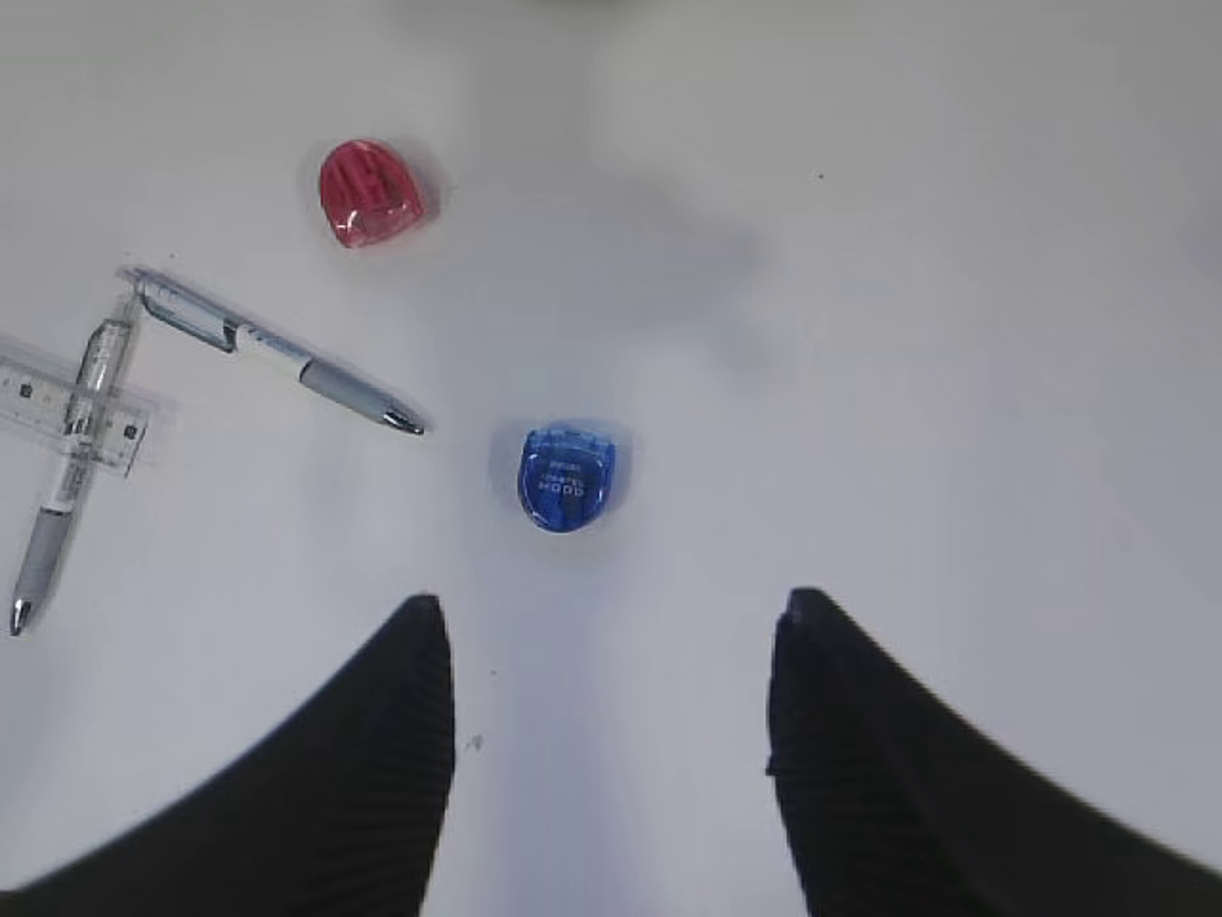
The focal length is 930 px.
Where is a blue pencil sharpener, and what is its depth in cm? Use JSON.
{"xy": [569, 476], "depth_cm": 37.1}
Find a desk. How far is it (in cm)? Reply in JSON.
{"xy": [955, 344], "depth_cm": 37.9}
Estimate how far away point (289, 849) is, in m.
0.07
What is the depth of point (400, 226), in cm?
39.5
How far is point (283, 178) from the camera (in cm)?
40.8
